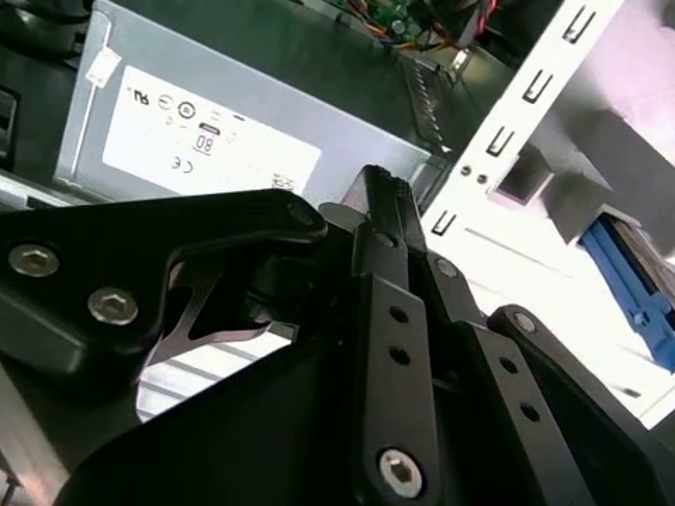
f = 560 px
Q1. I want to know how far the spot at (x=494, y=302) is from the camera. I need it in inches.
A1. Relative to the camera, the spot at (x=494, y=302) sits at a depth of 17.8 inches.

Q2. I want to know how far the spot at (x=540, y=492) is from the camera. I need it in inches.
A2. Relative to the camera, the spot at (x=540, y=492) sits at a depth of 2.7 inches.

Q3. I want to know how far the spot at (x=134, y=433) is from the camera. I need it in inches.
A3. Relative to the camera, the spot at (x=134, y=433) sits at a depth of 2.5 inches.

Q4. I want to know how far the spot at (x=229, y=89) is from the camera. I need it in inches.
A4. Relative to the camera, the spot at (x=229, y=89) sits at a depth of 8.0 inches.

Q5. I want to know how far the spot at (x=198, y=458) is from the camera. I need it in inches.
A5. Relative to the camera, the spot at (x=198, y=458) sits at a depth of 2.5 inches.

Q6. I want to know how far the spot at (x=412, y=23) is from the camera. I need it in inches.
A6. Relative to the camera, the spot at (x=412, y=23) sits at a depth of 12.5 inches.

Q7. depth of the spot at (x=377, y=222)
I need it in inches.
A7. The depth of the spot at (x=377, y=222) is 5.1 inches.

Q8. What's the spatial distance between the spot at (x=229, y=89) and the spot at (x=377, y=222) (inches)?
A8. The direct distance between the spot at (x=229, y=89) and the spot at (x=377, y=222) works out to 4.0 inches.

